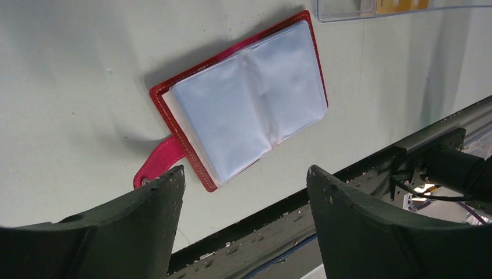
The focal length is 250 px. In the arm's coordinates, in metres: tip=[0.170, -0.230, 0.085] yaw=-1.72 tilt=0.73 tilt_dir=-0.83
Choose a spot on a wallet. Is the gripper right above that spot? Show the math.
Wallet: at (234, 104)
Going straight down, the gripper lands at: (207, 141)
Offset right in the image ≈ 0.026 m
Offset up in the image ≈ 0.027 m
Image right, in the arm's axes = (cos(yaw), sin(yaw)) = (cos(-1.72), sin(-1.72)) = (-0.149, -0.989)
Image up, in the arm's axes = (-sin(yaw), cos(yaw)) = (0.989, -0.149)
Move = offset right × image right + offset up × image up = 0.026 × (-0.149, -0.989) + 0.027 × (0.989, -0.149) = (0.023, -0.030) m
Target = tip + move = (0.170, -0.230) + (0.023, -0.030) = (0.193, -0.260) m
Length of the move = √(0.023² + (-0.030)²) = 0.038 m
Lined up (within 0.02 m)? 0.038 ≥ 0.02, so no
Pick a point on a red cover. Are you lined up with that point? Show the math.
Red cover: at (159, 89)
Going straight down, the gripper lands at: (207, 141)
Offset right in the image ≈ -0.032 m
Offset up in the image ≈ 0.043 m
Image right, in the arm's axes = (cos(yaw), sin(yaw)) = (cos(-1.72), sin(-1.72)) = (-0.149, -0.989)
Image up, in the arm's axes = (-sin(yaw), cos(yaw)) = (0.989, -0.149)
Move = offset right × image right + offset up × image up = -0.032 × (-0.149, -0.989) + 0.043 × (0.989, -0.149) = (0.047, 0.025) m
Target = tip + move = (0.170, -0.230) + (0.047, 0.025) = (0.217, -0.205) m
Length of the move = √(0.047² + 0.025²) = 0.053 m
Lined up (within 0.02 m)? 0.053 ≥ 0.02, so no
